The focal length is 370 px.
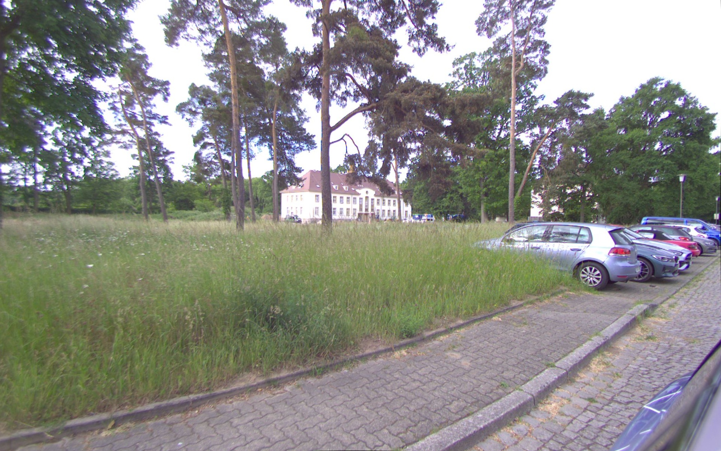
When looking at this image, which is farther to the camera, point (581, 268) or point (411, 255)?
point (581, 268)

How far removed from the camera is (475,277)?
597 cm

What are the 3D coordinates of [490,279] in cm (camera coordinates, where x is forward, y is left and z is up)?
(613, -221, -92)

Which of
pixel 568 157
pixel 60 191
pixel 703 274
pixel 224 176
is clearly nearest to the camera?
pixel 703 274

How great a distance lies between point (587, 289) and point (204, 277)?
288 inches

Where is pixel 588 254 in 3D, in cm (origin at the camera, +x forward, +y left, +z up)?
(840, -524, -71)

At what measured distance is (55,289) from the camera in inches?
143

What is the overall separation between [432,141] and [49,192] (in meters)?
95.2

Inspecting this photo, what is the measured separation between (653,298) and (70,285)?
9371 mm

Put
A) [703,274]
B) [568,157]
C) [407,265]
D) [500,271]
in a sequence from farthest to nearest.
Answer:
[568,157] > [703,274] > [500,271] > [407,265]

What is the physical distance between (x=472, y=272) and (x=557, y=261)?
3.49 m

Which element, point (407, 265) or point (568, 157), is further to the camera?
point (568, 157)

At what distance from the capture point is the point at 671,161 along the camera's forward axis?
60.2m

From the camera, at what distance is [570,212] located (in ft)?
233

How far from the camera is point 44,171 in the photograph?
79281mm

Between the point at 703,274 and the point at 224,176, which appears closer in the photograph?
the point at 703,274

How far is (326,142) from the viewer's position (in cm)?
1545

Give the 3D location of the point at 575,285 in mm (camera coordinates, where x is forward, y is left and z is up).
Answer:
(7698, -4530, -1284)

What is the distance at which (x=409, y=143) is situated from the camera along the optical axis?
14.9 meters

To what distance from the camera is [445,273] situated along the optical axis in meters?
5.64

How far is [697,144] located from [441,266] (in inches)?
3197

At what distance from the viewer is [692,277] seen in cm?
1045

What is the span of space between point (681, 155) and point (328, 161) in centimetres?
7472
